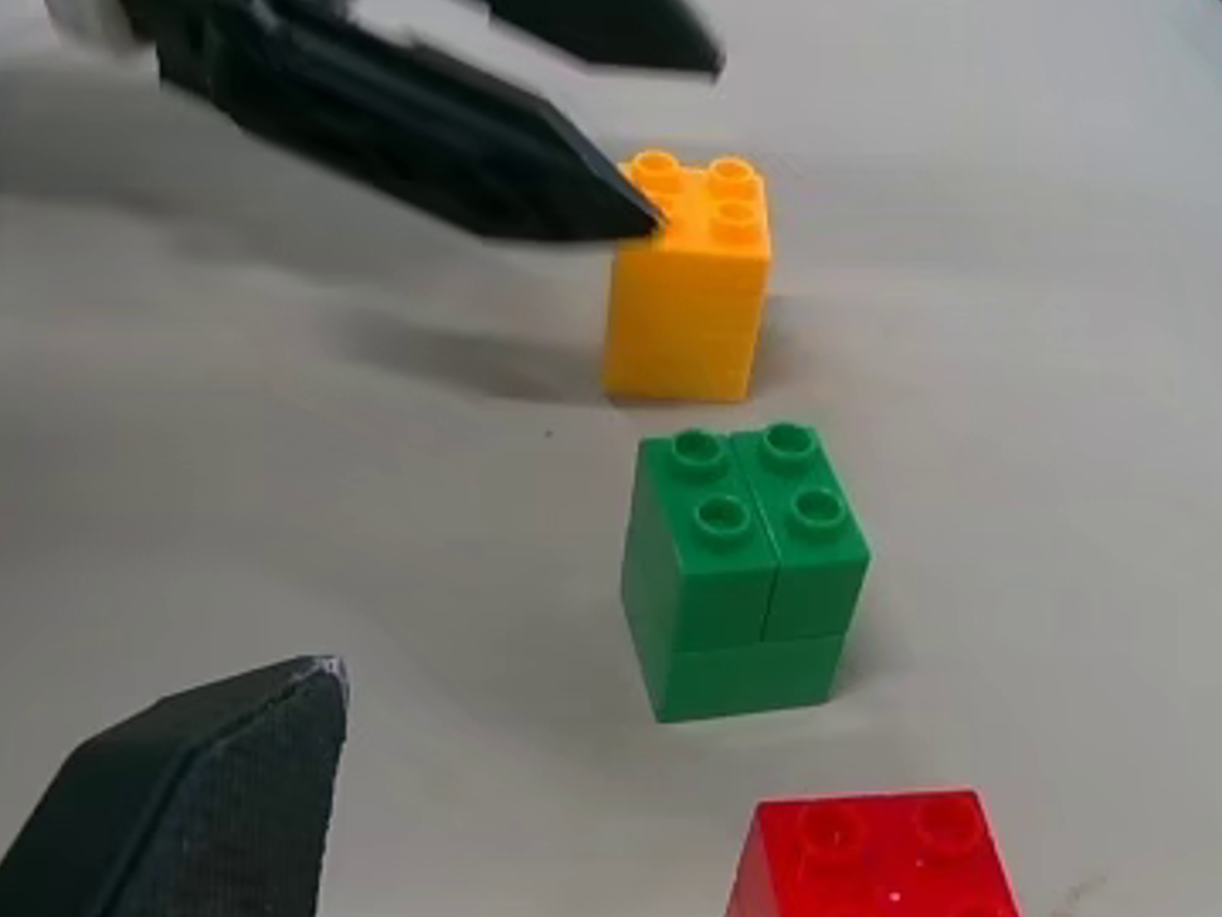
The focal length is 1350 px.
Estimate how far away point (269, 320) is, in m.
0.284
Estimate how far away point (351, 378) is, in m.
0.275
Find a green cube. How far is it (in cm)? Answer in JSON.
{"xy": [809, 517], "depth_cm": 20.9}
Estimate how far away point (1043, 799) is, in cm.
22.4
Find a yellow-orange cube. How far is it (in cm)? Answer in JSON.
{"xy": [687, 290], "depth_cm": 25.9}
